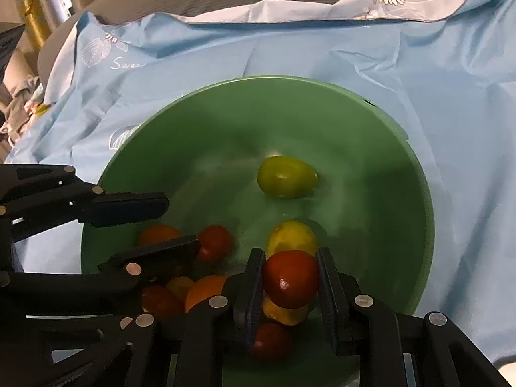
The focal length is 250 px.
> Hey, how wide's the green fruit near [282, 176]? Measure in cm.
3.2 cm
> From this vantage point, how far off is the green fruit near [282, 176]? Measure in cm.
18.4 cm
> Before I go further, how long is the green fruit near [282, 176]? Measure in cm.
4.6 cm
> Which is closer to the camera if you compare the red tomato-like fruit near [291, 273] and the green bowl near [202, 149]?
The red tomato-like fruit
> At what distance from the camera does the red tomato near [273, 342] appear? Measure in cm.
12.4 cm
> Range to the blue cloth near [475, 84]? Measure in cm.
30.0 cm
